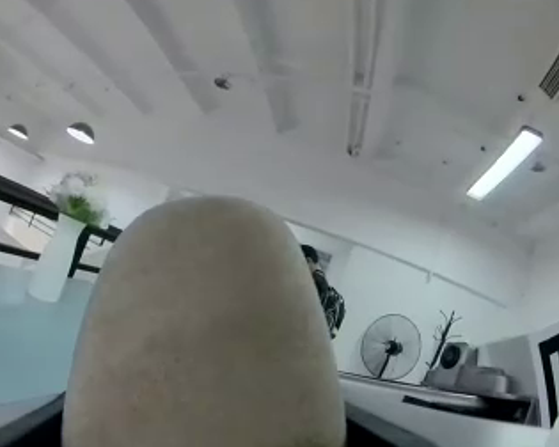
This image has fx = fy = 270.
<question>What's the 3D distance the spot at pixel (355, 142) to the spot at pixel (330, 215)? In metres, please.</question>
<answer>1.058 metres</answer>
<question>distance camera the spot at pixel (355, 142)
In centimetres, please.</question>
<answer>381.2 centimetres</answer>
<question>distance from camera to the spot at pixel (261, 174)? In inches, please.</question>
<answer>169.0 inches</answer>
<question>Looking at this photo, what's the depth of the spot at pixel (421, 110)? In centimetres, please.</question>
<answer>304.3 centimetres</answer>
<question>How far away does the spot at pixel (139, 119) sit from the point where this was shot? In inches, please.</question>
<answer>197.8 inches</answer>
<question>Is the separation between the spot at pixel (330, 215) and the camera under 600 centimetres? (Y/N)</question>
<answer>Y</answer>
